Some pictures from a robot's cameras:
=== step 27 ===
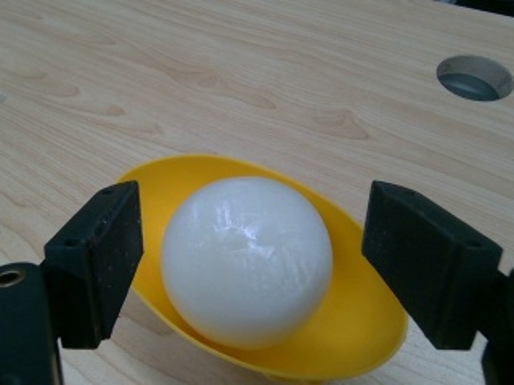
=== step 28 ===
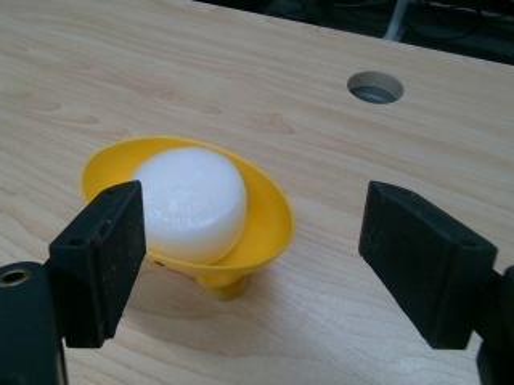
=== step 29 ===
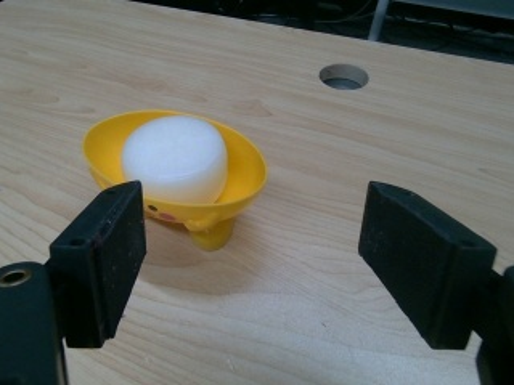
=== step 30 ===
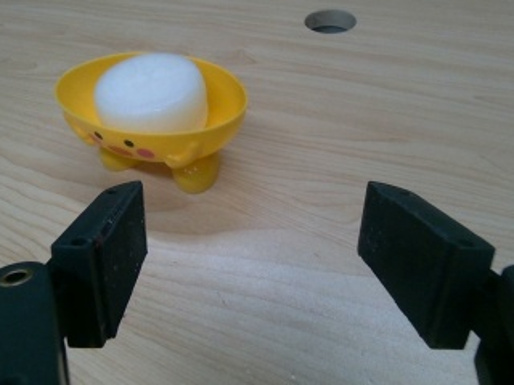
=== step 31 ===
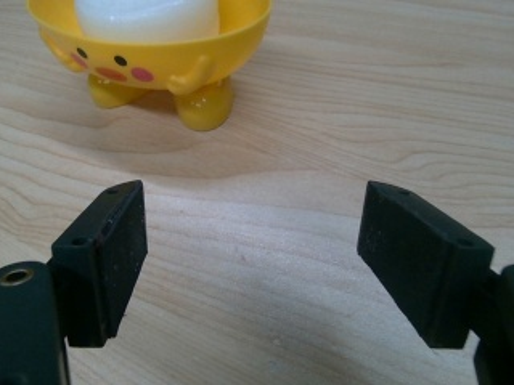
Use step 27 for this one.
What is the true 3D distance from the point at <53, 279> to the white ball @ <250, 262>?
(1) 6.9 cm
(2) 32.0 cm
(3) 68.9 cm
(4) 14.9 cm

1

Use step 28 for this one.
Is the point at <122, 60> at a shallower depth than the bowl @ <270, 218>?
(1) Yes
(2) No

2

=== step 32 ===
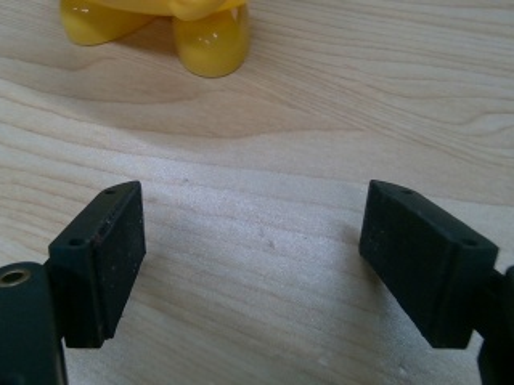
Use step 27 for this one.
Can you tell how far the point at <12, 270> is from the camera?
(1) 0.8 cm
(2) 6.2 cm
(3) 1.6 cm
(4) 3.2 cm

2

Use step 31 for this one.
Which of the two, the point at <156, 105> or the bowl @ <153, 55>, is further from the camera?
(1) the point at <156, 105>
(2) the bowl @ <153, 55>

1

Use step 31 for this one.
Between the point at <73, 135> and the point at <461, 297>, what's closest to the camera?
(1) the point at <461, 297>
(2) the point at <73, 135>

1

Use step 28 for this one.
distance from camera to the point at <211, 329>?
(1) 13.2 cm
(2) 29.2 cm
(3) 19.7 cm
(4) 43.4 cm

3

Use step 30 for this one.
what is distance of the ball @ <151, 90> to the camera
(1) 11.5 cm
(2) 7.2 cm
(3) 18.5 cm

3

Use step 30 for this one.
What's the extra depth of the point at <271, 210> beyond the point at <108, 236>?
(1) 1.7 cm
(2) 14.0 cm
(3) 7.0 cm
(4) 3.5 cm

2

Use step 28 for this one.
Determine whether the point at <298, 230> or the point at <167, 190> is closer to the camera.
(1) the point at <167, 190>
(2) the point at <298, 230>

1

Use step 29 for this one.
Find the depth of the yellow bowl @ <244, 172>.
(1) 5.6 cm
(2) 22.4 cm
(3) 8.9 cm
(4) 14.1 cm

2

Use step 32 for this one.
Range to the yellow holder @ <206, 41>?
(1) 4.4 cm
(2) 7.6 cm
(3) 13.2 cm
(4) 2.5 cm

3

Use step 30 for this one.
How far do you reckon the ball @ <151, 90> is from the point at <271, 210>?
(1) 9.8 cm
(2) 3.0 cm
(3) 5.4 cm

1

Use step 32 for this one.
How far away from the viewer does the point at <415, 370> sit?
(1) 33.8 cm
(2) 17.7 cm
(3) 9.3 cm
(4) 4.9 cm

3

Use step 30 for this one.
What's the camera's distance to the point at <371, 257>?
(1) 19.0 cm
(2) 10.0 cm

2

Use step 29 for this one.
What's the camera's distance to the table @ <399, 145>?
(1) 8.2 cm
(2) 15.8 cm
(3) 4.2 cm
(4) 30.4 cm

4

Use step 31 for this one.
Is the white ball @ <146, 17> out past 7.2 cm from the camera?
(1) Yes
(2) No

1

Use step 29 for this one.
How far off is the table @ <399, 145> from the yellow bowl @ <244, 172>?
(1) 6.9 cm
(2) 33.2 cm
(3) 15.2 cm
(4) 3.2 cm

3

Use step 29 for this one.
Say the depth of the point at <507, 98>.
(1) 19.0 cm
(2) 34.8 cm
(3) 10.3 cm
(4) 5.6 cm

2

